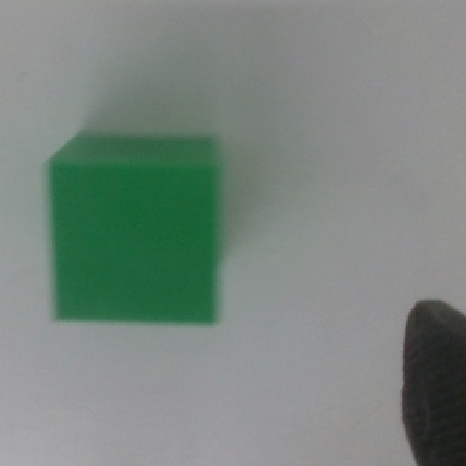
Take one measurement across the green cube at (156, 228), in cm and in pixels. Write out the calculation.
Physical size ≈ 4.9 cm
Opposite edges: (50, 226), (220, 230)
Size in pixels = √((220 − 50)² + (230 − 226)²) = 170 px
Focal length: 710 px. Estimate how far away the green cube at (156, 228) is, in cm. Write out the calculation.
Depth = focal length × physical size / size in pixels = 710 × 4.9 / 170 = 20.5 cm
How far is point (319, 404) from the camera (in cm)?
26.4
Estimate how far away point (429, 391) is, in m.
0.109
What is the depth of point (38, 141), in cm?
25.0
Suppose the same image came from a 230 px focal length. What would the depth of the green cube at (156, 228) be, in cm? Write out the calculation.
Depth = focal length × physical size / size in pixels = 230 × 4.9 / 170 = 6.6 cm
